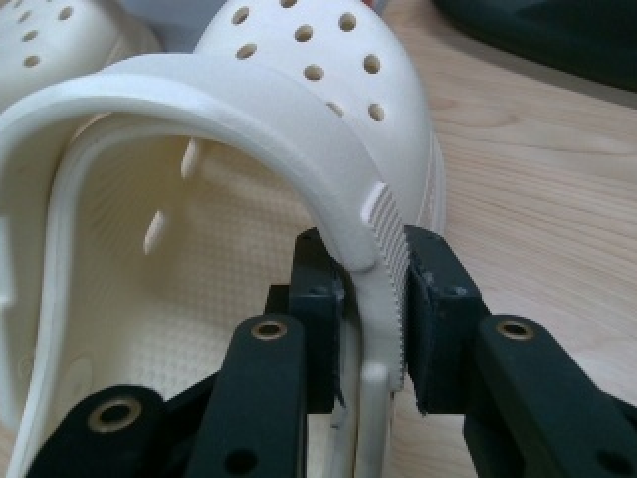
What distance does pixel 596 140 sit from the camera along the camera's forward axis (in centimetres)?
21.1

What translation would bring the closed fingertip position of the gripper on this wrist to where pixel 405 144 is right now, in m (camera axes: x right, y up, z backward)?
(0.014, 0.035, -0.018)

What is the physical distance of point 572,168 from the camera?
20.7cm

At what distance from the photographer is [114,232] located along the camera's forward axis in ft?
0.396

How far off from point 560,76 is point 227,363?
24.7cm

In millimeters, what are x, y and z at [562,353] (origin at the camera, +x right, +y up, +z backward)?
(36, -17, -63)

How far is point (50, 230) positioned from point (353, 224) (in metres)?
0.070

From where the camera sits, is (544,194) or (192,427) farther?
(544,194)

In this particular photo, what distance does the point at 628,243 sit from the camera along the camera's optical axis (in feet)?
0.609

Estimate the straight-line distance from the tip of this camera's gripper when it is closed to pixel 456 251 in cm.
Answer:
10.2

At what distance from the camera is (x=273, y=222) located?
16.9 centimetres

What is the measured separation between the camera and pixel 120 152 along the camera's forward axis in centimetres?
9.7

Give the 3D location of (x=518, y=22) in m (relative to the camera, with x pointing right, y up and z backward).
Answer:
(0.107, 0.115, -0.226)

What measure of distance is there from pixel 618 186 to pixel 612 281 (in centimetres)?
4.9

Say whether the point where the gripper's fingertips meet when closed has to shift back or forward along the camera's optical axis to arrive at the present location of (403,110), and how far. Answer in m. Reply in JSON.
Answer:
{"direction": "forward", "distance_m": 0.021}

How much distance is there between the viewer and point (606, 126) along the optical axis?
21.3 centimetres

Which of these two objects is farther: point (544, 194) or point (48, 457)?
point (544, 194)

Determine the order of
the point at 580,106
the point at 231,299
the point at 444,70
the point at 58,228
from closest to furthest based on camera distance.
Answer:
the point at 58,228 → the point at 231,299 → the point at 580,106 → the point at 444,70

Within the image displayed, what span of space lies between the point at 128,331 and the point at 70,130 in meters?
0.081

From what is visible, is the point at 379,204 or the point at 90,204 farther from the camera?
the point at 90,204

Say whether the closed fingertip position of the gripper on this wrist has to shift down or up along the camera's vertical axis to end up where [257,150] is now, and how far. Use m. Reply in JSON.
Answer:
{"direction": "up", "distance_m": 0.021}

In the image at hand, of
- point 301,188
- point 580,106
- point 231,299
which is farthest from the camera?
point 580,106

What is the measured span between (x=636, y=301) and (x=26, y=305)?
0.212 meters

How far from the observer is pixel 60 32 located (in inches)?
9.03

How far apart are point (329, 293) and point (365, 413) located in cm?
2.6

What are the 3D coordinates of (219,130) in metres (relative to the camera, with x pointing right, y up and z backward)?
(-0.016, 0.017, -0.070)

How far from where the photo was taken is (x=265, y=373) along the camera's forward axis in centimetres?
6.1
